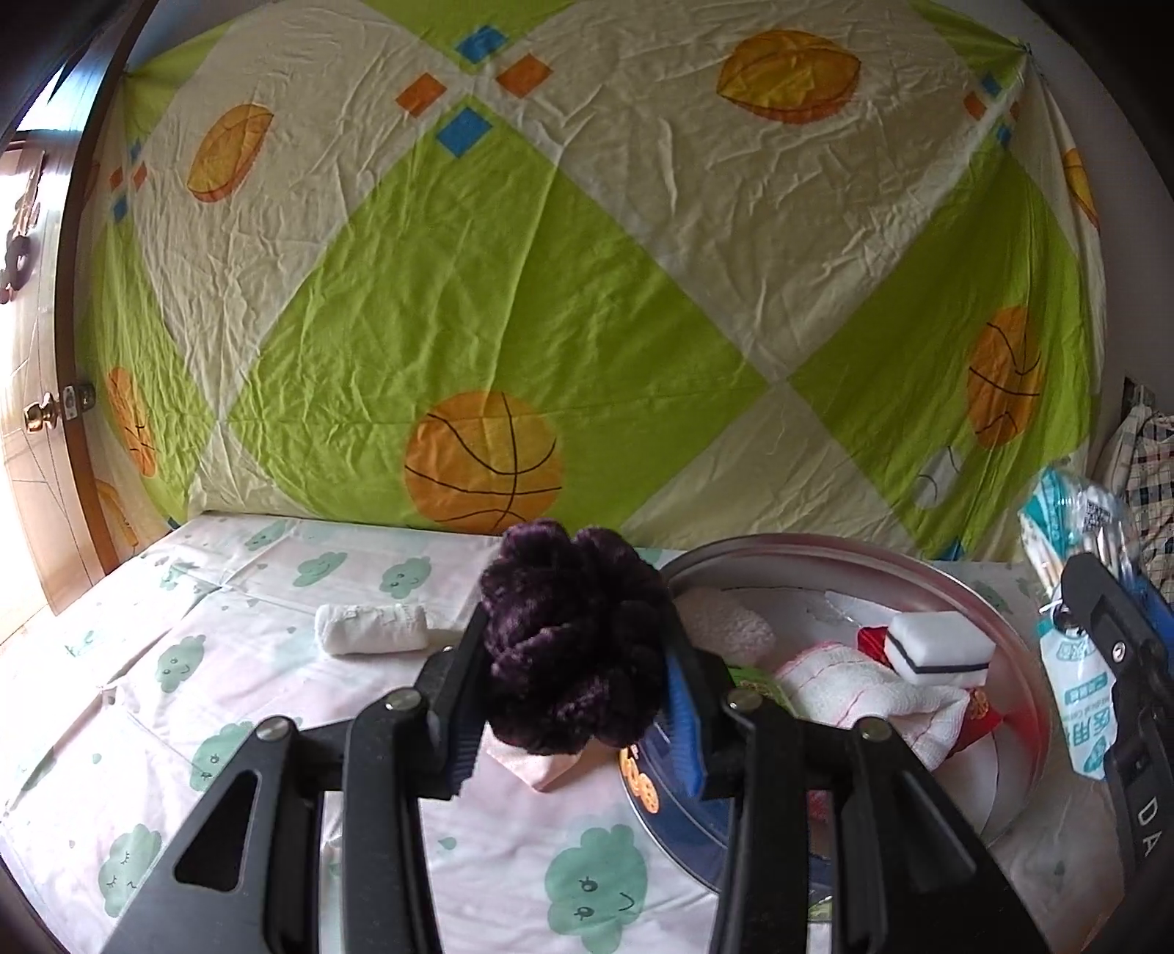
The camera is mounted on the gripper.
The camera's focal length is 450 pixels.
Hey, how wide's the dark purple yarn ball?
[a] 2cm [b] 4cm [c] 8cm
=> b
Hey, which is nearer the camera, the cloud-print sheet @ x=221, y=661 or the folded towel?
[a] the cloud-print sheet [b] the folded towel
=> b
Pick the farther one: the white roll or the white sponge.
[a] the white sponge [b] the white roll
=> b
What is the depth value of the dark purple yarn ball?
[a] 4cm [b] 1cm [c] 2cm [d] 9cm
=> d
